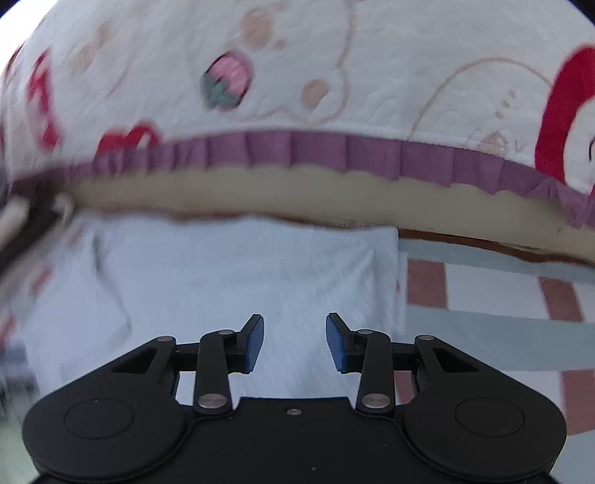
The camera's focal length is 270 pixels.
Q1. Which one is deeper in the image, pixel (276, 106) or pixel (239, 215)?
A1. Pixel (239, 215)

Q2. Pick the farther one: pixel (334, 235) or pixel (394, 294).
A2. Pixel (334, 235)

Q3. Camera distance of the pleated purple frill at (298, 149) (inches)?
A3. 11.4 in

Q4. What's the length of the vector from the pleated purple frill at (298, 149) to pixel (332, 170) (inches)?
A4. 1.8 in

